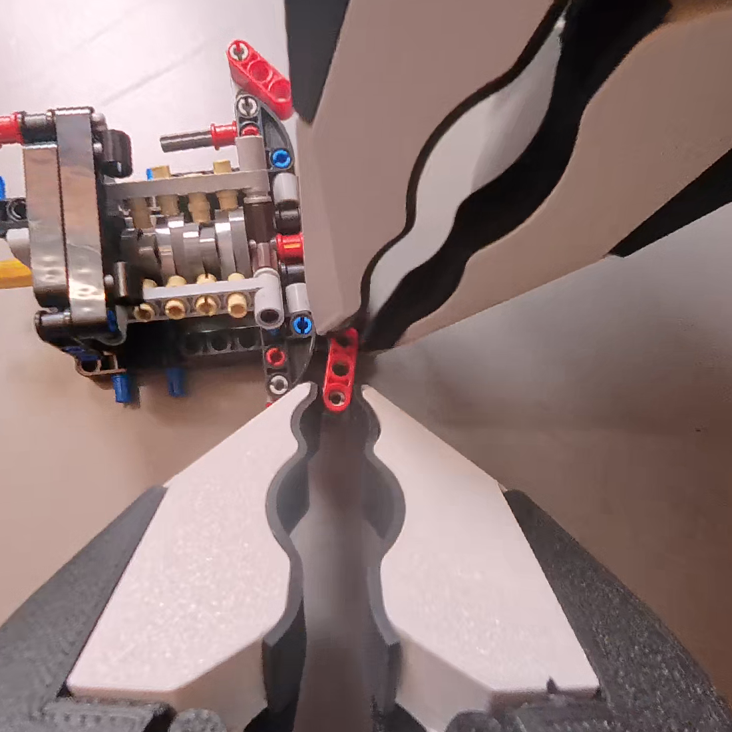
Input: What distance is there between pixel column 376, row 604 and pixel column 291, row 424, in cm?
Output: 5.0 centimeters
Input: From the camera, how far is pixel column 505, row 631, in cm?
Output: 6.8 centimeters
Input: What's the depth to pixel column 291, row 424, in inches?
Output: 4.5 inches
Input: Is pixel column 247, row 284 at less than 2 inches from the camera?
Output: no
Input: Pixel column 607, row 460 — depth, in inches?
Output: 6.9 inches
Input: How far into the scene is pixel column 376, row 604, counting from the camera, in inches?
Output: 2.8 inches
